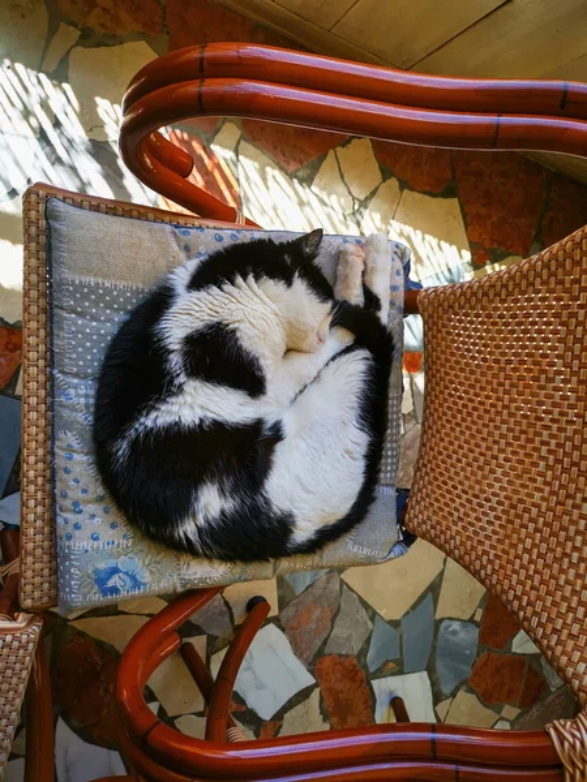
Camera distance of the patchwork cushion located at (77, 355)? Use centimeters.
I'd say 66.2 centimeters.
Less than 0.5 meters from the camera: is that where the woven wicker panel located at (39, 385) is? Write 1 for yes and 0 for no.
0
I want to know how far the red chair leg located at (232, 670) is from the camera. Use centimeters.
Depth: 104.3 centimeters.
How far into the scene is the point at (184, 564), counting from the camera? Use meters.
Estimated at 0.691 meters.
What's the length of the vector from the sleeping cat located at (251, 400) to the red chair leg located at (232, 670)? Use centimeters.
Somewhere around 53.1 centimeters.
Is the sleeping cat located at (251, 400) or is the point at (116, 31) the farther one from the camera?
The point at (116, 31) is further.
